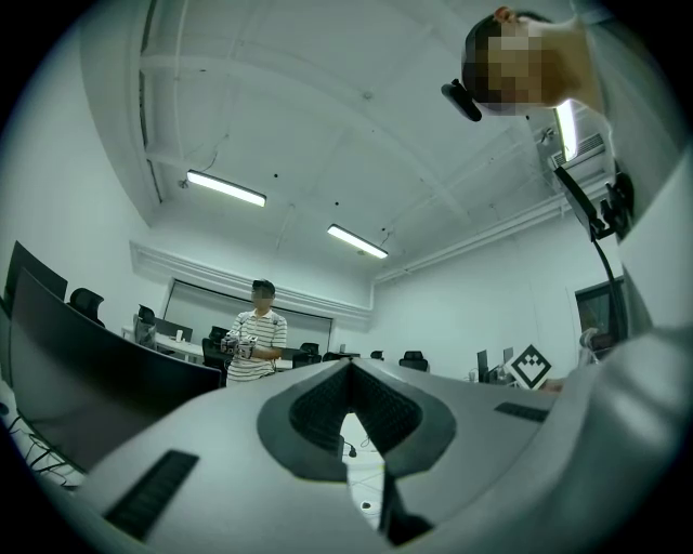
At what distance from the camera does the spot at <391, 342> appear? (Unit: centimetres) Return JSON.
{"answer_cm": 357.4}

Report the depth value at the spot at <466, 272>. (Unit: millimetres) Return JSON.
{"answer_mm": 2645}

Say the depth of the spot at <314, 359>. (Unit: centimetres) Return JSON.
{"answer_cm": 243.9}

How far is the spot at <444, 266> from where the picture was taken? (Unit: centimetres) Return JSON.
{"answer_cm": 304.2}

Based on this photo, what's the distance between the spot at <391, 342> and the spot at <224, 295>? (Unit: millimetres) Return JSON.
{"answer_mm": 3798}

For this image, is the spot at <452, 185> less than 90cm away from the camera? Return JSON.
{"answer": false}

